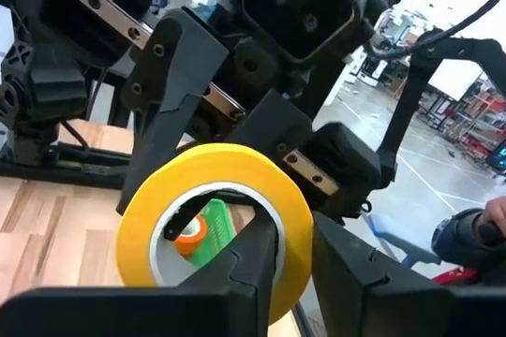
left-right and up-down from the tool axis to the yellow tape at (218, 225)	Left: 8 centimetres / down: 17 centimetres
the yellow tape at (218, 225) distance along gripper axis	29 centimetres
